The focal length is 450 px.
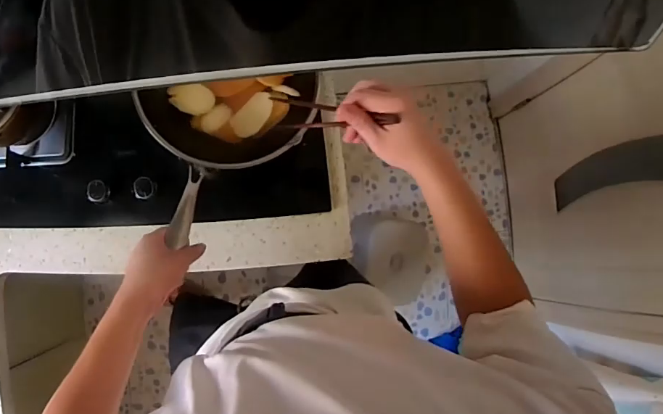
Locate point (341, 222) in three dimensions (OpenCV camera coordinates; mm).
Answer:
(19, 30, 846)

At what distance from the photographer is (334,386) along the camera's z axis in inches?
12.96

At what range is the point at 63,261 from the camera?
2.480ft

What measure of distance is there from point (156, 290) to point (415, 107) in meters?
0.371

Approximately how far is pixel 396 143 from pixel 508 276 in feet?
0.705

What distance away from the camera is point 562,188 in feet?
4.580

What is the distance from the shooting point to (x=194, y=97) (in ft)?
2.189

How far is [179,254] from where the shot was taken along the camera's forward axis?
56.8 cm

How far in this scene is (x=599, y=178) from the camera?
135.5cm

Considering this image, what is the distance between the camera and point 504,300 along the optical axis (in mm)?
516

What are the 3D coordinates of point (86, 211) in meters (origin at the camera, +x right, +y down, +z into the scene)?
(-0.554, 0.025, 0.920)

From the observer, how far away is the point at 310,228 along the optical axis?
2.750ft

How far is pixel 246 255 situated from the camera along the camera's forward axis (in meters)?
0.813

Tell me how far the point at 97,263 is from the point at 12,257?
18.9 cm

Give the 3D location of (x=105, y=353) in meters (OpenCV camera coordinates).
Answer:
(-0.248, 0.185, 0.461)
